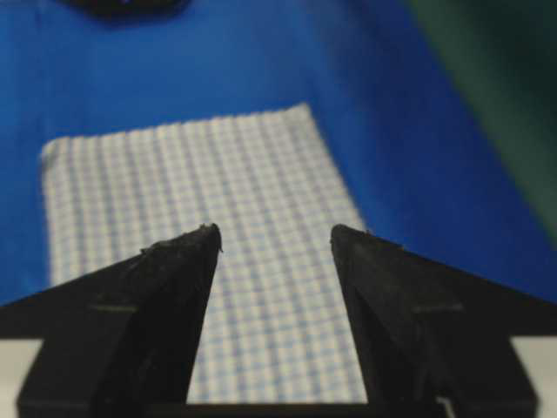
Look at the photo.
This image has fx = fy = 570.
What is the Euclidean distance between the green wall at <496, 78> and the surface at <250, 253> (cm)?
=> Roughly 32.1 cm
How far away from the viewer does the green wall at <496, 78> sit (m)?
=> Roughly 0.583 m
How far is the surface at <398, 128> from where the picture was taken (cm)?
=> Roughly 58.7 cm
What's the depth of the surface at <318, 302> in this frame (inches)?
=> Roughly 18.0 in
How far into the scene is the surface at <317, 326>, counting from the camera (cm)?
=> Roughly 44.4 cm
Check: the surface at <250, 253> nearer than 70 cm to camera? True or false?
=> True
